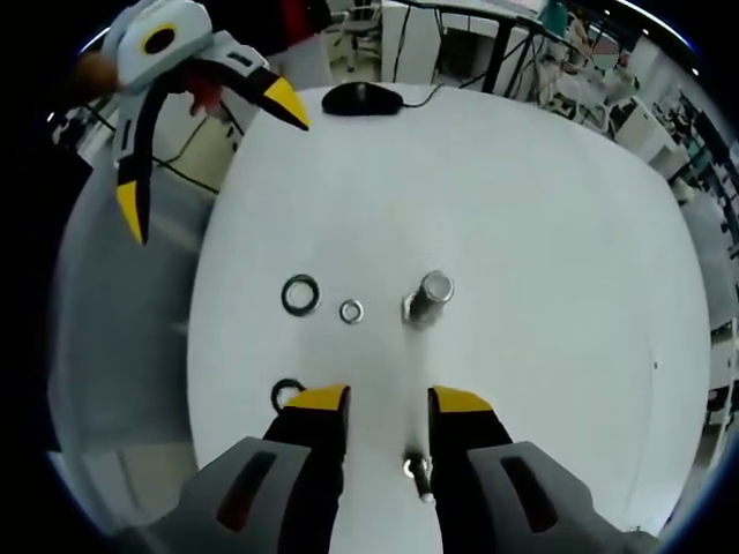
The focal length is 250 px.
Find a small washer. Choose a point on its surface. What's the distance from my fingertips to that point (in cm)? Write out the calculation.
Where the fingertips would meet: at (384, 394), depth ~ 12.5 cm
Small washer: at (296, 311), depth ~ 19.1 cm
Ahead = object depth - fingertip depth = 19.1 - 12.5 = 6.6 cm
Right of the fingertips ~ -7.0 cm
Down from the fingertips ~ -3.9 cm
Straight-line distance = sqrt(ahead**2 + right**2 + down**2) = sqrt(6.6**2 + (-7.0)**2 + (-3.9)**2) = 10.4 cm
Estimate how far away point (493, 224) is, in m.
0.217
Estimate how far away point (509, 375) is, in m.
0.173
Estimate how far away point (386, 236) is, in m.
0.213
